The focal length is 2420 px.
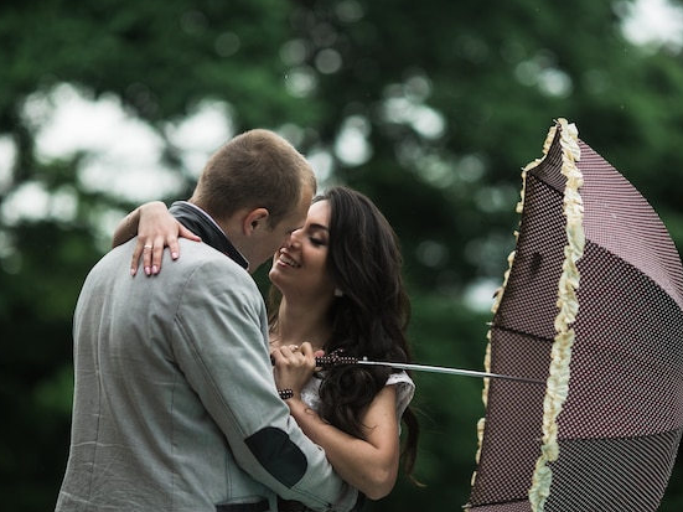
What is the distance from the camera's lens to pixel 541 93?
21.2 meters

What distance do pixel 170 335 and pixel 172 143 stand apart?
15805 millimetres

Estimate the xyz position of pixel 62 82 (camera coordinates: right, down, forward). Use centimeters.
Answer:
(-215, -134, 1862)

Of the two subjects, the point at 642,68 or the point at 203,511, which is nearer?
the point at 203,511

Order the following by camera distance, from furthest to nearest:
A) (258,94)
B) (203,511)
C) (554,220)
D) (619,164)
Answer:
(619,164) → (258,94) → (554,220) → (203,511)

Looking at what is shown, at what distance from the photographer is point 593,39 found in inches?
874

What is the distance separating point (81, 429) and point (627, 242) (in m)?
1.42

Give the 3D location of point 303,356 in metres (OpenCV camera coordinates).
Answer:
(-0.09, 0.24, 5.81)

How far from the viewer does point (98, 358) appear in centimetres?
494

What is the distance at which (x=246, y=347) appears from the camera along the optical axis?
4.75m

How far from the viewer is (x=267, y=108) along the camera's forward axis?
17.9 m

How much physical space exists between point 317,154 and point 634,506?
1614 cm

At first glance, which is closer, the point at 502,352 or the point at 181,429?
the point at 181,429

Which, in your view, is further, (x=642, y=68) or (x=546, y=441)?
(x=642, y=68)

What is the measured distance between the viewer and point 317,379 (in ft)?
20.5

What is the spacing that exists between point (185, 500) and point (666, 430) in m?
1.34

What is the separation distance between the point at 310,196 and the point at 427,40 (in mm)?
16555

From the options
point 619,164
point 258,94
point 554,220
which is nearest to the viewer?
point 554,220

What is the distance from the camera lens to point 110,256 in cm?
519

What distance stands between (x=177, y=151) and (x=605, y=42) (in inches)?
171

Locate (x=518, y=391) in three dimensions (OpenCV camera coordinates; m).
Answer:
(0.50, 0.38, 6.81)

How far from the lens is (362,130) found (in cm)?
2245

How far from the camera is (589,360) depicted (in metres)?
5.26
